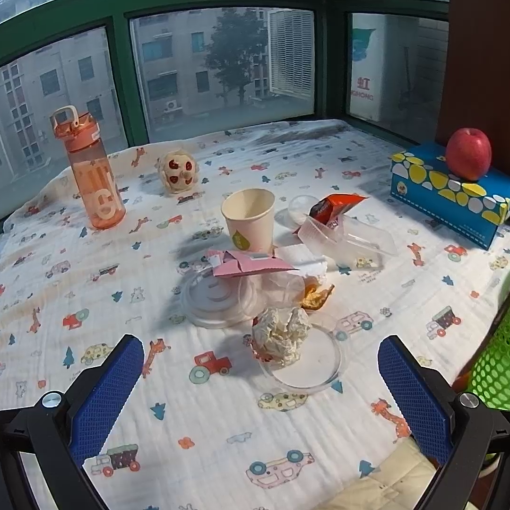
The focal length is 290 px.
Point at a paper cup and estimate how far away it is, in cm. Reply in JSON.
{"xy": [255, 229], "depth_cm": 34.7}
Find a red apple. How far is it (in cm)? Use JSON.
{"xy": [467, 150], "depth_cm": 34.1}
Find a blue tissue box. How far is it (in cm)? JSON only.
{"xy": [472, 209], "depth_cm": 35.8}
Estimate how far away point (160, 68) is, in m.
0.588
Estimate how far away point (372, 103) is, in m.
0.991
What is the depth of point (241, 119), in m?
0.795
